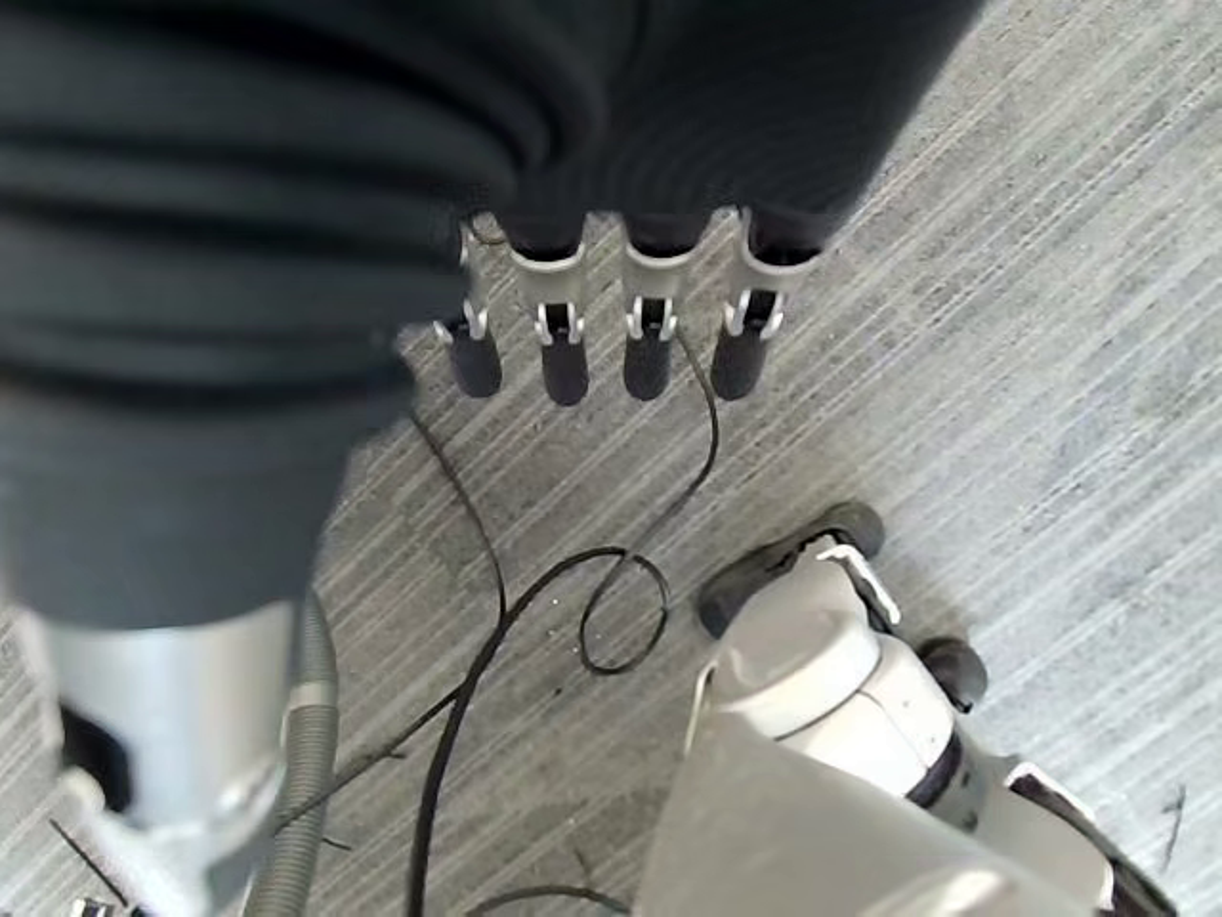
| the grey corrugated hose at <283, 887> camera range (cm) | 40 |
